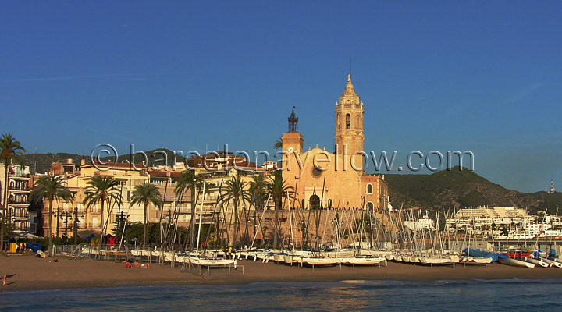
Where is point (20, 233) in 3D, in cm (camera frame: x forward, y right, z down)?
(7300, -2826, 843)

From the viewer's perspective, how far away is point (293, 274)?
1934 inches

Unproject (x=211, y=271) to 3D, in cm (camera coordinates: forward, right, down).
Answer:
(4744, -493, 818)

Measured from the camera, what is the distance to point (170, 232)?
66.0 metres

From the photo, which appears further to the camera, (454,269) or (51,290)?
(454,269)

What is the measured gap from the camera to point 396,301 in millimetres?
39188

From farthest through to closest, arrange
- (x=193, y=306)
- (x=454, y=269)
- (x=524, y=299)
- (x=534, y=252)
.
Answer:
(x=534, y=252), (x=454, y=269), (x=524, y=299), (x=193, y=306)

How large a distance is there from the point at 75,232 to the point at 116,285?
2289 cm

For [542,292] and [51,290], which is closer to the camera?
[51,290]

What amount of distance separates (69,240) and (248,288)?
3094 cm

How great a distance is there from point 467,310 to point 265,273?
16.1m

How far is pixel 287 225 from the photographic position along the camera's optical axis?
79.6 metres

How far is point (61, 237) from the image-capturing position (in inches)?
2842

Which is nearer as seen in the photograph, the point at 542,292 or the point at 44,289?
the point at 44,289

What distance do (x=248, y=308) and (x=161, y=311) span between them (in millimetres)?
4578

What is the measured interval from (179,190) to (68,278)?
31895 millimetres

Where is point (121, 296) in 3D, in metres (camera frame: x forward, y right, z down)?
(37.91, -9.00, 7.90)

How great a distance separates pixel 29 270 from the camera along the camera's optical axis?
4328cm

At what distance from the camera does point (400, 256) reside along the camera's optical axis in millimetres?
58969

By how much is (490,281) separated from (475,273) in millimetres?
3688

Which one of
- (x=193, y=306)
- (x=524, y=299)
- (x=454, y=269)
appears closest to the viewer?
(x=193, y=306)

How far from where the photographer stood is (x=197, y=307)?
35.2 meters

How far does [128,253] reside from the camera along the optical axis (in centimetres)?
5812
